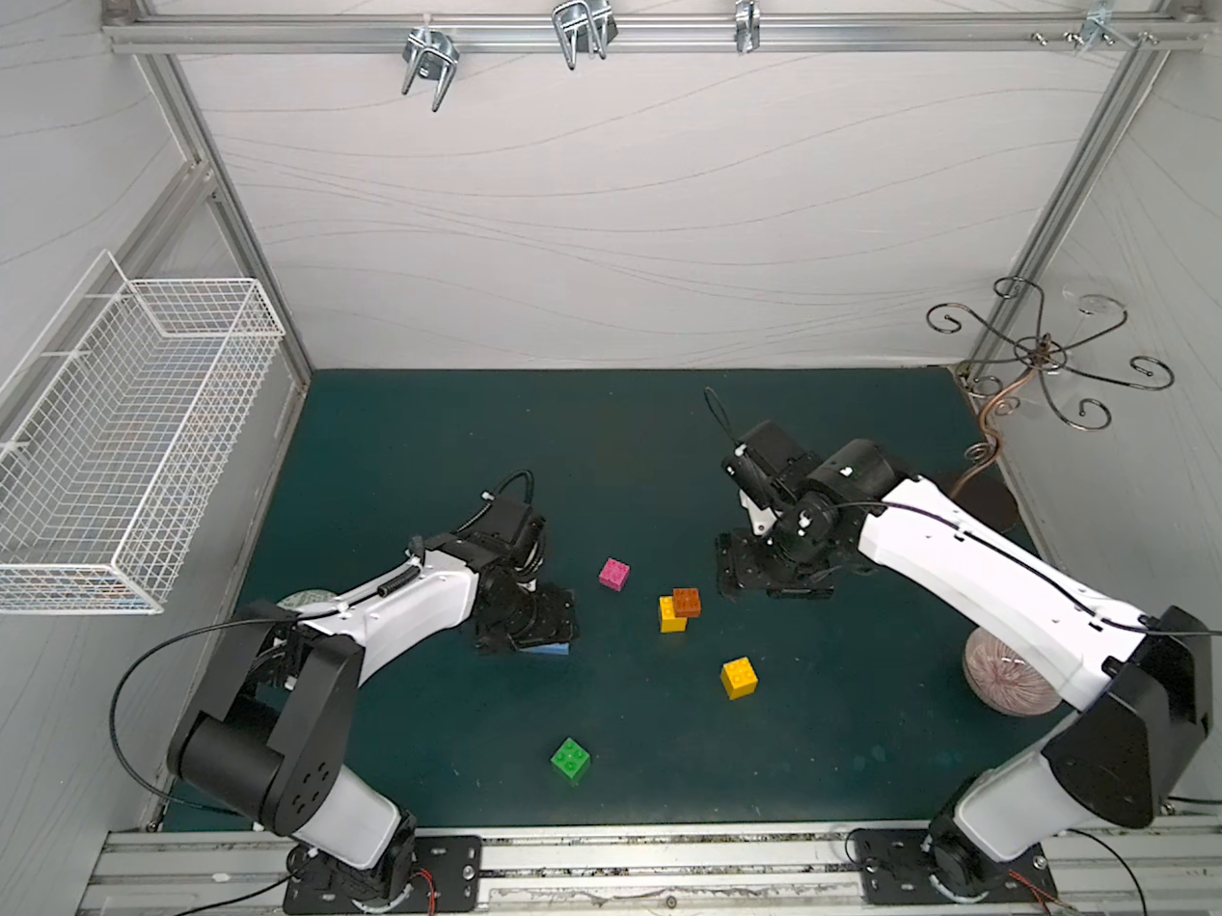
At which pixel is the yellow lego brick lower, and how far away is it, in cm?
(739, 677), 85.6 cm
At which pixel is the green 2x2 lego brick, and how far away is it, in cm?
(570, 760), 79.3 cm
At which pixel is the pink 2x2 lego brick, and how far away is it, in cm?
(614, 574), 96.2 cm
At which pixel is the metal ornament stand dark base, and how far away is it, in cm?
(1018, 305), 114.0 cm
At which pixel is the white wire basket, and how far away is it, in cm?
(61, 475), 67.7 cm
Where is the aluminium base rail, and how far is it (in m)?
(1124, 869), 0.688 m
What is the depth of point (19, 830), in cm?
65.9
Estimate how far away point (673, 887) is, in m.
0.745
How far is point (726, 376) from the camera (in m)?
1.229
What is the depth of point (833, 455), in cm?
58.9
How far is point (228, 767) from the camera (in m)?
0.446
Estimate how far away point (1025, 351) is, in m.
0.821
